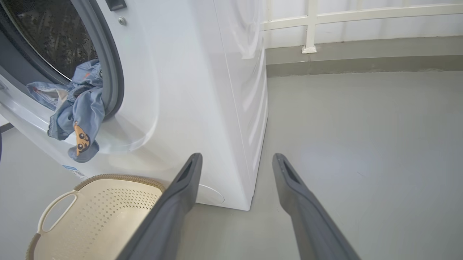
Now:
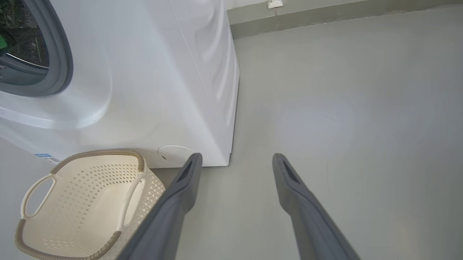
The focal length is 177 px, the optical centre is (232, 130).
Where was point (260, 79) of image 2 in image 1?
[288, 121]
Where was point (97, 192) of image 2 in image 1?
[112, 213]
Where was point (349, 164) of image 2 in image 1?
[383, 234]
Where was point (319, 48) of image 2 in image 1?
[351, 97]
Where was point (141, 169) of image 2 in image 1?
hidden
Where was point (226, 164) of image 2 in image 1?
[247, 208]
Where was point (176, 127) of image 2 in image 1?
[206, 168]
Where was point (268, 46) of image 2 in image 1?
[298, 88]
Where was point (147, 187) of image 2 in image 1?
hidden
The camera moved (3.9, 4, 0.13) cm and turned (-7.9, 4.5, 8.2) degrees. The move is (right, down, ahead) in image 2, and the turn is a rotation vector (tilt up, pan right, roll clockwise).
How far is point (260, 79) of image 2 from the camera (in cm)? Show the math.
In image 1: (288, 121)
Lens distortion: small
Without the rotation = (288, 121) rotated by (7.9, -4.5, -8.2) degrees = (270, 90)
Shift in y = 90 - 79 = 11 px
Pixels from centre = 90 - 130 = -40 px
Depth = (focal length · move down - pixels from centre · move ahead) / shift = (177 · 4 - (-40) · 0.13) / 11 = (708 - (-5.2)) / 11 = 713.2 / 11 = 64.8 cm
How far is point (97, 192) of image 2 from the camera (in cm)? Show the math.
In image 1: (112, 213)
Lens distortion: too large to triangulate
Depth ≈ 48.4 cm
